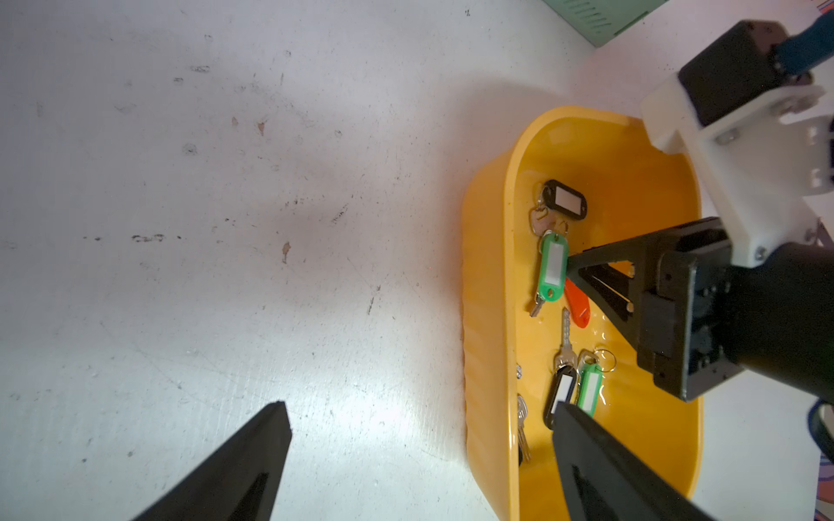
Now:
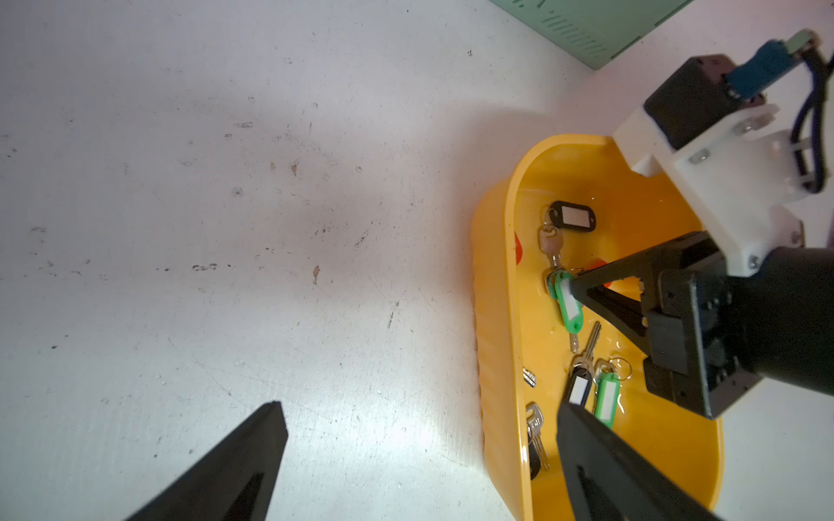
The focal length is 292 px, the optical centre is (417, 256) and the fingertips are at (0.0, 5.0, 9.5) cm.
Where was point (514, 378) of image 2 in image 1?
[506, 371]
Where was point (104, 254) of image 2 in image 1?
[12, 216]
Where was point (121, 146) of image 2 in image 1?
[34, 79]
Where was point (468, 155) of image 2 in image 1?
[462, 127]
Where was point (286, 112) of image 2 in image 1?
[252, 58]
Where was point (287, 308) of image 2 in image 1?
[250, 290]
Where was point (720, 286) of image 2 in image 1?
[721, 274]
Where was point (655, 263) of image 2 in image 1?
[650, 248]
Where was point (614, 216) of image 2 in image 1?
[607, 204]
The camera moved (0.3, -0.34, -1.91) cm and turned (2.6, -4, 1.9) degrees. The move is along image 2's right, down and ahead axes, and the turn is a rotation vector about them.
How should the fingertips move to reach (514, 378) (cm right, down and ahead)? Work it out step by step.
In image 1: (506, 371)
Lens distortion: small
Without the rotation = (506, 371) rotated by (-2.6, 4, -1.9) degrees = (535, 386)
Parallax in x = 535 - 514 = 21 px
Pixels from centre = 535 - 417 = 118 px
Depth = (focal length * move right - pixels from centre * move ahead) / parallax = (292 * 0.3 - 118 * (-1.91)) / 21 = (87.6 - (-225.38)) / 21 = 312.98 / 21 = 14.9 cm
Right of the camera ~ 4.9 cm
Down from the camera ~ 5.9 cm
Offset = (right, down, depth) - fingertips = (4.9, 5.9, 14.9) - (0.0, 5.0, 9.5) = (4.9, 0.9, 5.4) cm
Between the fingers? no
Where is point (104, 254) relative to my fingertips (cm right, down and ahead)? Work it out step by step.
In image 1: (12, 216)
Lens distortion: small
Without the rotation = (12, 216) rotated by (-2.6, 4, -1.9) degrees = (67, 244)
Parallax in x = 67 - 104 = -37 px
Pixels from centre = 67 - 417 = -350 px
Depth = (focal length * move right - pixels from centre * move ahead) / parallax = (292 * 0.3 - (-350) * (-1.91)) / (-37) = (87.6 - 668.5) / (-37) = -580.9 / (-37) = 15.7 cm
Right of the camera = (x - centre x) * depth / focal length = (104 - 417) * 15.7 / 292 = -16.8 cm
Down from the camera = (y - centre y) * depth / focal length = (254 - 256) * 15.7 / 292 = -0.1 cm
Offset = (right, down, depth) - fingertips = (-16.8, -0.1, 15.7) - (0.0, 5.0, 9.5) = (-16.8, -5.1, 6.2) cm
Between the fingers? no
